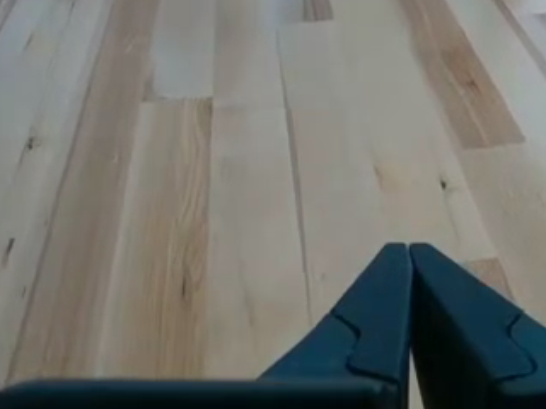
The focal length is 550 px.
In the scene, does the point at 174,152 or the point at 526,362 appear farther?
the point at 174,152

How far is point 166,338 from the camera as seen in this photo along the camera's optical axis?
0.834 ft

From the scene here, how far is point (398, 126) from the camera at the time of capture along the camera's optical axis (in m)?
0.330

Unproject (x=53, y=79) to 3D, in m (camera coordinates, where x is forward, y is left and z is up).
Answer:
(0.400, 0.148, 0.086)

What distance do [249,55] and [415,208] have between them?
18.2 centimetres

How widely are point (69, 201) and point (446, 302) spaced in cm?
27.5

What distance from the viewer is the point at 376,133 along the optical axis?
1.079 ft

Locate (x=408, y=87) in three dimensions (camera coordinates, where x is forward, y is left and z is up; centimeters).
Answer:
(35.6, -9.0, 7.8)

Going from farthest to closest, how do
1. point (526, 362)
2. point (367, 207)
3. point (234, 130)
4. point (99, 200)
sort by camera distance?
point (234, 130)
point (99, 200)
point (367, 207)
point (526, 362)

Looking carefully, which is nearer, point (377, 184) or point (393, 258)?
point (393, 258)

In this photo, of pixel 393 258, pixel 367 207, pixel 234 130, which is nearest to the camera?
pixel 393 258

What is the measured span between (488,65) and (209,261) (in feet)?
0.769

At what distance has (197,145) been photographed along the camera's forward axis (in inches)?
13.31

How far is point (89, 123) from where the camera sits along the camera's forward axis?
0.362 m

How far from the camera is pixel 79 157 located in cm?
34.1

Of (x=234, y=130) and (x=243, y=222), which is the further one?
(x=234, y=130)

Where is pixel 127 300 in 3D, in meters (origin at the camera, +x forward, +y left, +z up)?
(0.270, 0.066, -0.044)

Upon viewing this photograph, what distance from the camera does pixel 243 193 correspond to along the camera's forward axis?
30.8 cm

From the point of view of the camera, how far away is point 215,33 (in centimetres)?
42.3

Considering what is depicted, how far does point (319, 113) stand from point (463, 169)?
9.8 cm

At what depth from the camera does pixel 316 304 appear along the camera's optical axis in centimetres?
25.6

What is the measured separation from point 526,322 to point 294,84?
31.7 cm

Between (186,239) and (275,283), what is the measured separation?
5.5cm
